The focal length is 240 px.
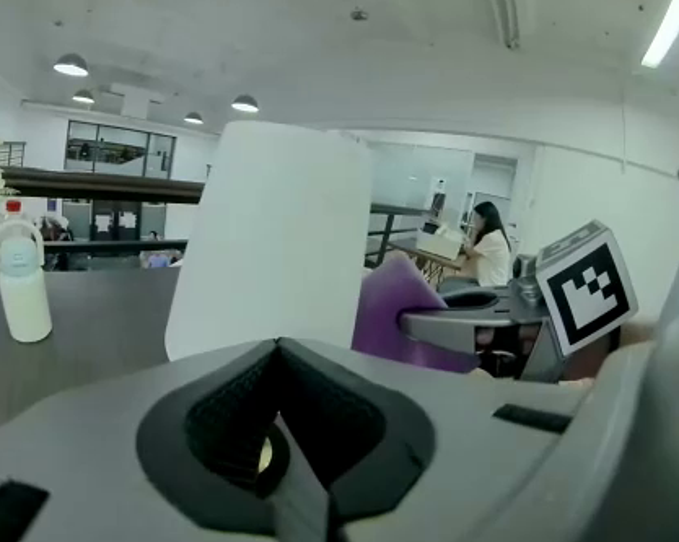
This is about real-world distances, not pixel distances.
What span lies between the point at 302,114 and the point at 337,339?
4948 mm

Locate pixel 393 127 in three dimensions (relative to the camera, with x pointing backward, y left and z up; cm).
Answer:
(-331.2, -89.5, 209.2)

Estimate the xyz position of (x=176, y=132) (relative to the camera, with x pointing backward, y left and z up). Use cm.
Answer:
(-487.6, 430.1, 362.3)

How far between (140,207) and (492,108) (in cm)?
845.3

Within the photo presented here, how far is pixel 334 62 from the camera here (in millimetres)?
3339

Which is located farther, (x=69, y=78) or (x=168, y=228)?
(x=168, y=228)

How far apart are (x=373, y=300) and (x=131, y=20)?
16.498ft

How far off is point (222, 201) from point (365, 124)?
4105 millimetres

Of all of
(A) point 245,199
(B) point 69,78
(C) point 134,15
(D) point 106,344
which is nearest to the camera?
(A) point 245,199

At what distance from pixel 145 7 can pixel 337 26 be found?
2.952 m

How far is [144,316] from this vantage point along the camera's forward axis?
43.4 centimetres

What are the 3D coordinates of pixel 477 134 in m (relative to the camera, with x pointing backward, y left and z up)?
(-2.768, -1.883, 1.645)

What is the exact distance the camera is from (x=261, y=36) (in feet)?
8.674

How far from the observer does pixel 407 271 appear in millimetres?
244

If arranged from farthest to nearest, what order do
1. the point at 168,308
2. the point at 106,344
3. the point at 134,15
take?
the point at 134,15 > the point at 168,308 > the point at 106,344

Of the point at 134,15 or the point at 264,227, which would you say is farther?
the point at 134,15

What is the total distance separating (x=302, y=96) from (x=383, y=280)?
4.983m

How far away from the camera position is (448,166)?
4.444m

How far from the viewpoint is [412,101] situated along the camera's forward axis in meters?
3.042

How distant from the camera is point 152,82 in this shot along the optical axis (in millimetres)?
3484

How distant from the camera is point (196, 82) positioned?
155.01 inches

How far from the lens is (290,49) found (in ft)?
9.961

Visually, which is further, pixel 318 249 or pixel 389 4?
pixel 389 4
